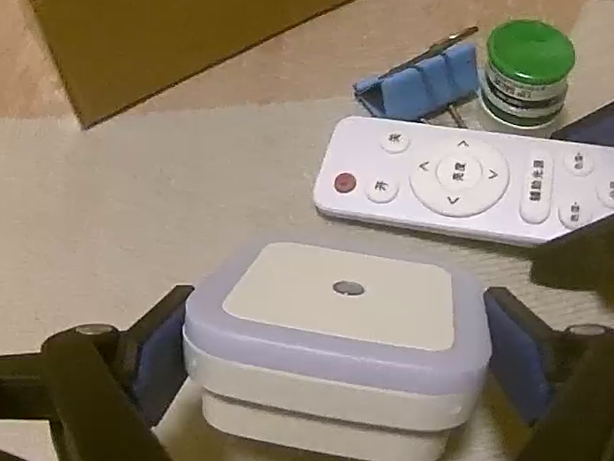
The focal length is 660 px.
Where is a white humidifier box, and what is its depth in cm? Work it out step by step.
Location: (308, 346)
Edge pixels: (184, 325), (484, 376)
Apparent size = sqrt((484 - 184)**2 + (376 - 325)**2) = 304 px
Real size ~ 5.7 cm
Depth = focal length * real size / apparent size = 660 * 5.7 / 304 = 12.4 cm
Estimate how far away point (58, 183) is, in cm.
22.2
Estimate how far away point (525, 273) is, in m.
0.195
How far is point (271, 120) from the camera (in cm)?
24.1
